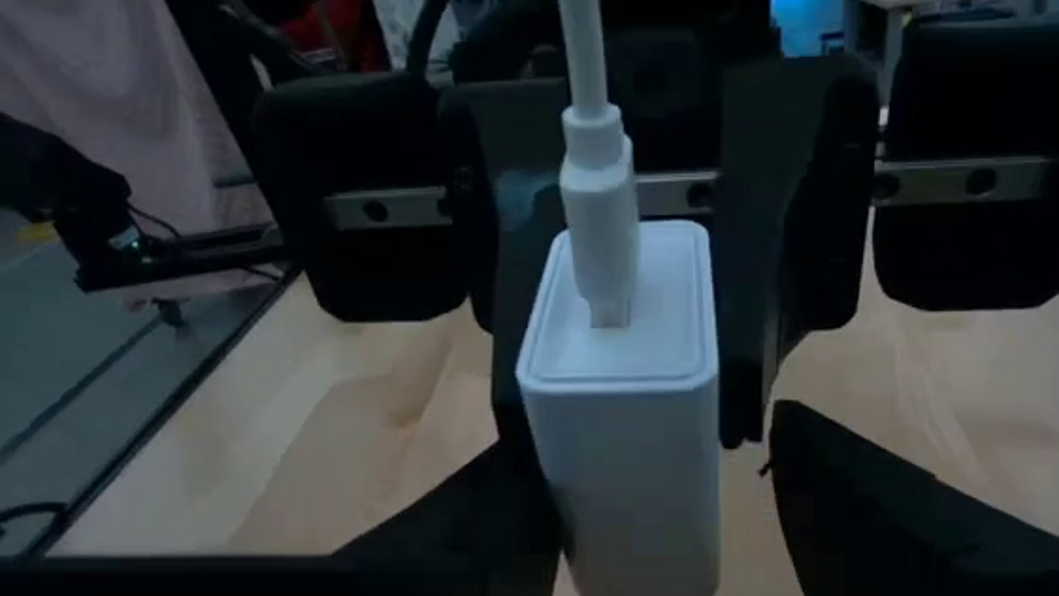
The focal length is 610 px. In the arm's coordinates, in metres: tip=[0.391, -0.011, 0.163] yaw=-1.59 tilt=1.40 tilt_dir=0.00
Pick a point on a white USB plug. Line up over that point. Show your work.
White USB plug: pixel (600, 227)
Spot straight below the gripper: below the picture
Error right in the picture ≈ -0.005 m
Error up in the picture ≈ -0.019 m (measured parallel to the ground, though from here the point appears above the landing spot)
Picture right, in the arm's axes = (cos(yaw), sin(yaw)) = (cos(-1.59), sin(-1.59)) = (-0.019, -1.000)
Picture up, in the arm's axes = (-sin(yaw), cos(yaw)) = (1.000, -0.019)
Move = error right × picture right + error up × picture up = -0.005 × (-0.019, -1.000) + (-0.019) × (1.000, -0.019) = (-0.019, 0.005) m
Goal = tip + move = (0.391, -0.011) + (-0.019, 0.005) = (0.372, -0.006) m
Length of the move = √((-0.019)² + 0.005²) = 0.01965 m
Already lined up (within 0.02 m)? 0.01965 < 0.02, so yes
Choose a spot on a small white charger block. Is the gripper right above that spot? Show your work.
Small white charger block: pixel (624, 434)
Spot straight below the gripper: below the picture
Error right in the picture ≈ -0.004 m
Error up in the picture ≈ -0.028 m (measured parallel to the ground, though from here the point appears above the landing spot)
Picture right, in the arm's axes = (cos(yaw), sin(yaw)) = (cos(-1.59), sin(-1.59)) = (-0.019, -1.000)
Picture up, in the arm's axes = (-sin(yaw), cos(yaw)) = (1.000, -0.019)
Move = error right × picture right + error up × picture up = -0.004 × (-0.019, -1.000) + (-0.028) × (1.000, -0.019) = (-0.028, 0.005) m
Goal = tip + move = (0.391, -0.011) + (-0.028, 0.005) = (0.363, -0.006) m
Length of the move = √((-0.028)² + 0.005²) = 0.028 m
Lined up (within 0.02 m)? 0.028 ≥ 0.02, so no
